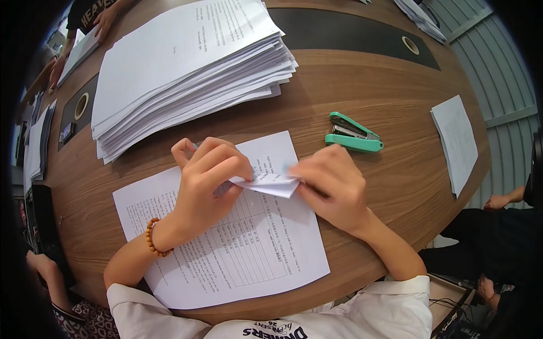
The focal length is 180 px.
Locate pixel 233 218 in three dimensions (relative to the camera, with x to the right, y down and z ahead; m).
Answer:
(-0.057, 0.059, 0.210)

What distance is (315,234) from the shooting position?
22.1 centimetres

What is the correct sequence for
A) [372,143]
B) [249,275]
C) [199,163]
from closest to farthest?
1. [199,163]
2. [249,275]
3. [372,143]

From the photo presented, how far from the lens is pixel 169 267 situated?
0.19m

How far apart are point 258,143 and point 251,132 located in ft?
0.07

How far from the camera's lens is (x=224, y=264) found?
204mm

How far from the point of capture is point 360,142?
224 millimetres

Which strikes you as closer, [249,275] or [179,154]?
[179,154]

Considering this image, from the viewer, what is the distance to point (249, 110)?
0.23 metres

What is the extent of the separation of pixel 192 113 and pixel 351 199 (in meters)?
0.20

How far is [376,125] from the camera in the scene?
0.25 metres

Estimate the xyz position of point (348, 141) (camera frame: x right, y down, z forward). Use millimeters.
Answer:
(93, -41, 221)

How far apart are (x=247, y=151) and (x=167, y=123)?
0.11 metres

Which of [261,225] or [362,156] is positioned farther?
[362,156]

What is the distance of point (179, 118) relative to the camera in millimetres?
185

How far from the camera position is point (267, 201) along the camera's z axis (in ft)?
0.71

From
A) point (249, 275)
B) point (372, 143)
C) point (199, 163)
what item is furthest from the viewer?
point (372, 143)

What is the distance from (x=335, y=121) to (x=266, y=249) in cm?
20.1

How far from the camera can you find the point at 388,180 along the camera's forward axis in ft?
0.81

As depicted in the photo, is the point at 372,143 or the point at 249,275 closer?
the point at 249,275

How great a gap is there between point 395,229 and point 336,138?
19.6 cm

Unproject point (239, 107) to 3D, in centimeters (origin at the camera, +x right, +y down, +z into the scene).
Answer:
(-5.4, -8.9, 22.6)

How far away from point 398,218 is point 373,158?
0.12 meters
